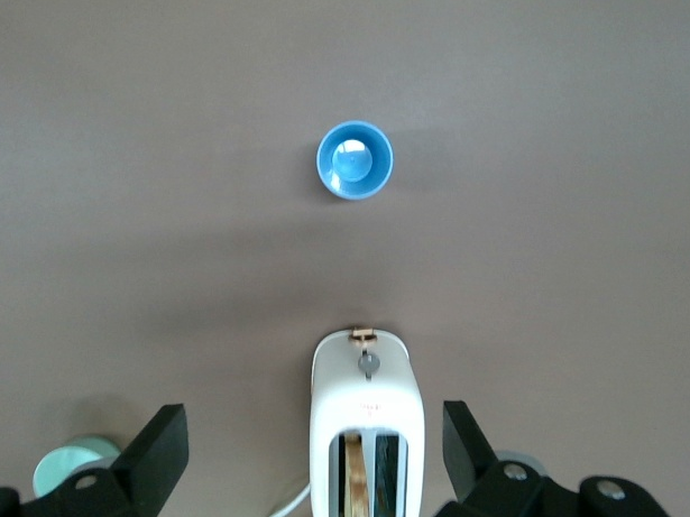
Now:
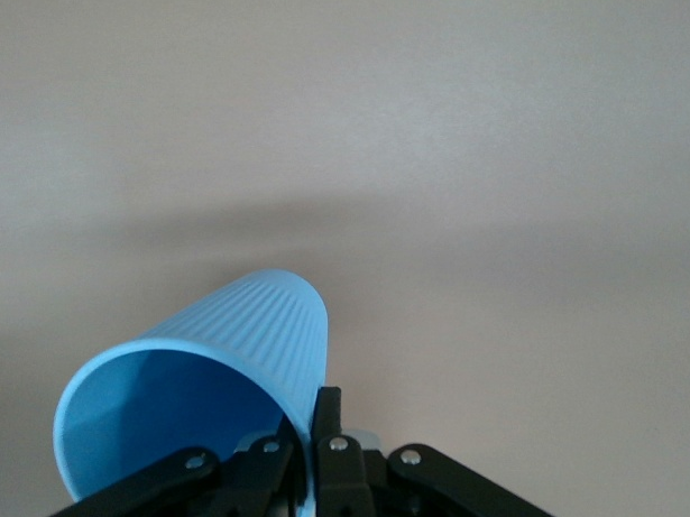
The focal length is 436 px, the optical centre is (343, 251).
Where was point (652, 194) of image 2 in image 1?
[573, 134]
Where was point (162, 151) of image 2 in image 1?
[236, 102]
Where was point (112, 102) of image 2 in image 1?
[203, 68]
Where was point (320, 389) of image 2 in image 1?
on the gripper
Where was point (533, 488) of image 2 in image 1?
[494, 351]
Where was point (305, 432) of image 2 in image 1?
on the gripper
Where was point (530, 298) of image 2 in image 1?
[489, 209]
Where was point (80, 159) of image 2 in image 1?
[179, 108]
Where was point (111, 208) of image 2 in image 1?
[199, 142]
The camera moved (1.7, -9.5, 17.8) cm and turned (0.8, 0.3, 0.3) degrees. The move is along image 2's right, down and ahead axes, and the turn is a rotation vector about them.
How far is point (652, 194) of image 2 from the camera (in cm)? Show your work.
Same point in image 1: (573, 134)
Lens distortion: small
With the camera's turn undone = (573, 134) rotated by (-0.8, -0.3, -0.3) degrees = (569, 140)
Shift in x = 569 - 652 = -83 px
Pixels from centre = 569 - 343 = 226 px
Depth = (focal length * move right - pixels from centre * move ahead) / shift = (436 * 1.7 - 226 * 17.8) / (-83) = (741.2 - 4022.8) / (-83) = -3281.6 / (-83) = 39.5 cm
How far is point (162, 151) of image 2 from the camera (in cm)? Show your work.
Same point in image 1: (236, 102)
Lens distortion: small
With the camera's turn undone = (236, 102) rotated by (-0.8, -0.3, -0.3) degrees = (233, 109)
Shift in x = 233 - 162 = 71 px
Pixels from centre = 233 - 343 = -110 px
Depth = (focal length * move right - pixels from centre * move ahead) / shift = (436 * 1.7 - (-110) * 17.8) / 71 = (741.2 - (-1958)) / 71 = 2699.2 / 71 = 38.0 cm
